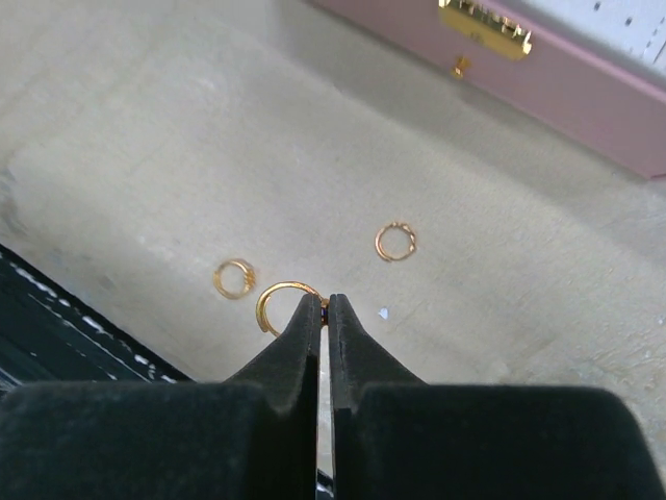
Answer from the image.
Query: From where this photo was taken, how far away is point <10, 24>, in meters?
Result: 0.260 meters.
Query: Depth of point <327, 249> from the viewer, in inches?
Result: 9.8 inches.
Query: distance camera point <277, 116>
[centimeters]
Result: 24.8 centimeters.
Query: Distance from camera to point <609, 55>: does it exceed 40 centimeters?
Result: Nope.
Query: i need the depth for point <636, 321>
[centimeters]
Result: 23.6 centimeters.
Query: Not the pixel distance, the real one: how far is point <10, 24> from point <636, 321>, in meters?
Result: 0.386 meters.
